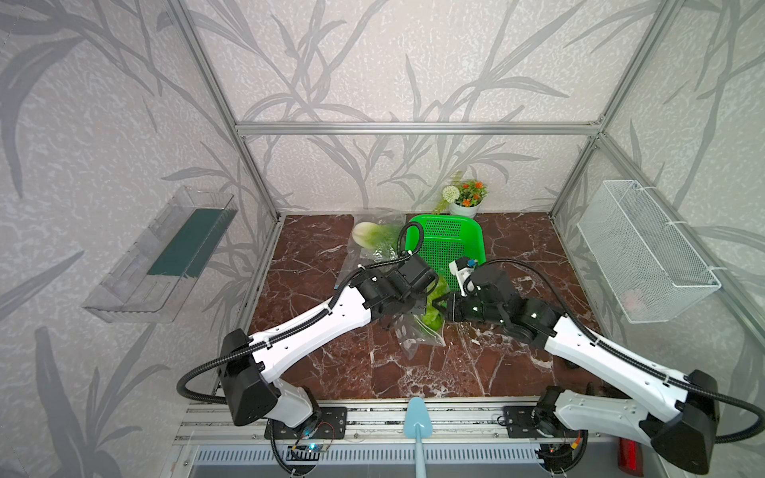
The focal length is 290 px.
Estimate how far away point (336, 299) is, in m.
0.484
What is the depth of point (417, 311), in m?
0.659
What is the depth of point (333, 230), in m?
1.180
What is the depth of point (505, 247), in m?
1.119
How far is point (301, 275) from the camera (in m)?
1.044
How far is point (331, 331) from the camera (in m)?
0.463
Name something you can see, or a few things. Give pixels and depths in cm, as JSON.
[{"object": "potted flower plant", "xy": [464, 199], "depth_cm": 110.1}]
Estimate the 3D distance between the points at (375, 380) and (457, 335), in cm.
27.4
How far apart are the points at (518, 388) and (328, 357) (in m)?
0.541
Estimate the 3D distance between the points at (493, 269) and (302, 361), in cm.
62.4
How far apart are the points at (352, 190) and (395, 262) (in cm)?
68.8
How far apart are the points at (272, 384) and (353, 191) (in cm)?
83.9
